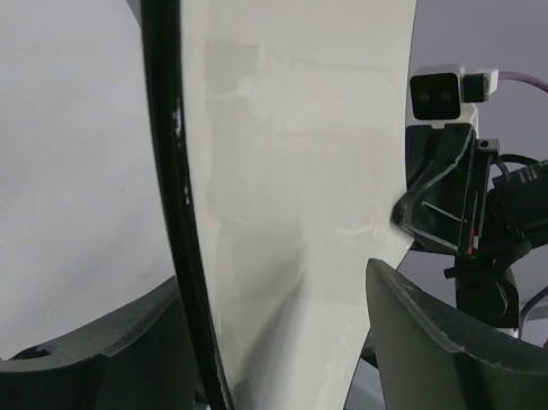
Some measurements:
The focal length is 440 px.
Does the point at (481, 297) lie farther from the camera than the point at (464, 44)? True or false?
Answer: false
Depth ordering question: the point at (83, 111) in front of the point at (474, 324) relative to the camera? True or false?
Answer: false
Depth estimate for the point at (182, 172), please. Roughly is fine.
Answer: 8 cm
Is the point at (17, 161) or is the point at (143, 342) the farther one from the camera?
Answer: the point at (17, 161)
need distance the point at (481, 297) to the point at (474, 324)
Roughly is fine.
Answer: 36 cm
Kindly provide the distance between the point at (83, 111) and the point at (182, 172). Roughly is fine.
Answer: 53 cm
